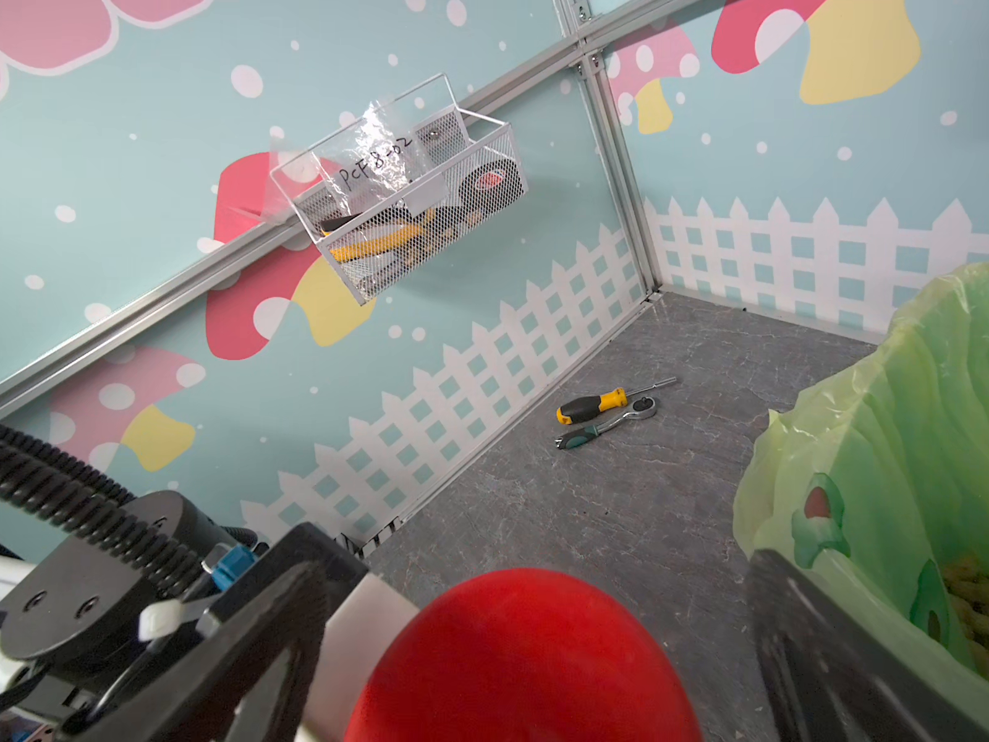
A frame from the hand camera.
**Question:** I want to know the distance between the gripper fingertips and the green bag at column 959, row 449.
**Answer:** 26.2 cm

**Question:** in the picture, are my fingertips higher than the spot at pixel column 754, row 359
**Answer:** no

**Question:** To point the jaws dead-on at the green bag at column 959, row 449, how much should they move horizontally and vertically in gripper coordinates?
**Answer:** 22.9 cm right; 5.1 cm down

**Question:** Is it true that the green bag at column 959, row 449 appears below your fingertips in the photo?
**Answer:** no

